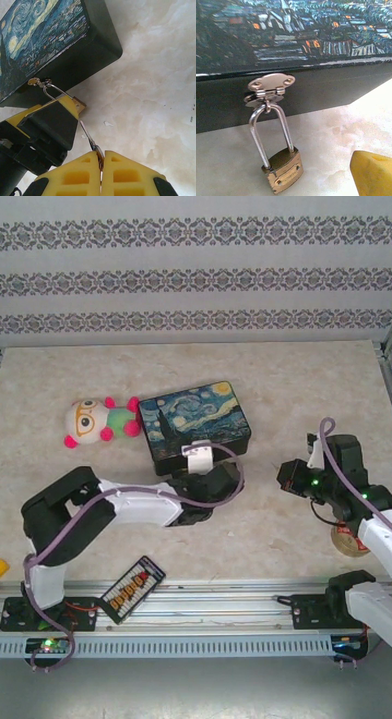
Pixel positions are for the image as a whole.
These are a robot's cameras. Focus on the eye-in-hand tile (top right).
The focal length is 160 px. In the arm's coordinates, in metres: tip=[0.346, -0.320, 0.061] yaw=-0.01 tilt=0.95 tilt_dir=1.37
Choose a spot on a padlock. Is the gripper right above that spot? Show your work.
Padlock: at (283, 170)
Spot straight below the gripper: (265, 161)
Gap right in the picture ~ 0.014 m
Gap up in the picture ~ -0.006 m
Picture right, in the arm's axes = (cos(yaw), sin(yaw)) = (cos(-0.01), sin(-0.01)) = (1.000, -0.010)
Picture up, in the arm's axes = (-sin(yaw), cos(yaw)) = (0.010, 1.000)
Move = gap right * picture right + gap up * picture up = 0.014 * (1.000, -0.010) + (-0.006) * (0.010, 1.000) = (0.014, -0.006) m
Goal = tip + move = (0.346, -0.320) + (0.014, -0.006) = (0.360, -0.326) m
Length of the move = sqrt(0.014**2 + (-0.006)**2) = 0.015 m
Lined up (within 0.02 m)? 0.015 < 0.02, so yes
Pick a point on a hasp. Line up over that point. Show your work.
Hasp: at (270, 83)
Spot straight below the gripper: (265, 161)
Gap right in the picture ~ -0.010 m, ignoring height (the point only appears right of the landing spot because of the viewpoint)
Gap up in the picture ~ 0.029 m
Picture right, in the arm's axes = (cos(yaw), sin(yaw)) = (cos(-0.01), sin(-0.01)) = (1.000, -0.010)
Picture up, in the arm's axes = (-sin(yaw), cos(yaw)) = (0.010, 1.000)
Move = gap right * picture right + gap up * picture up = -0.010 * (1.000, -0.010) + 0.029 * (0.010, 1.000) = (-0.010, 0.029) m
Goal = tip + move = (0.346, -0.320) + (-0.010, 0.029) = (0.336, -0.291) m
Length of the move = sqrt((-0.010)**2 + 0.029**2) = 0.031 m
Already lined up (within 0.02 m)? 0.031 >= 0.02, so no
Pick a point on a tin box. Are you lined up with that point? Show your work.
Tin box: at (265, 36)
Spot straight below the gripper: (265, 161)
Gap right in the picture ~ -0.014 m
Gap up in the picture ~ 0.050 m
Picture right, in the arm's axes = (cos(yaw), sin(yaw)) = (cos(-0.01), sin(-0.01)) = (1.000, -0.010)
Picture up, in the arm's axes = (-sin(yaw), cos(yaw)) = (0.010, 1.000)
Move = gap right * picture right + gap up * picture up = -0.014 * (1.000, -0.010) + 0.050 * (0.010, 1.000) = (-0.013, 0.050) m
Goal = tip + move = (0.346, -0.320) + (-0.013, 0.050) = (0.333, -0.270) m
Length of the move = sqrt((-0.013)**2 + 0.050**2) = 0.052 m
Lined up (within 0.02 m)? 0.052 >= 0.02, so no
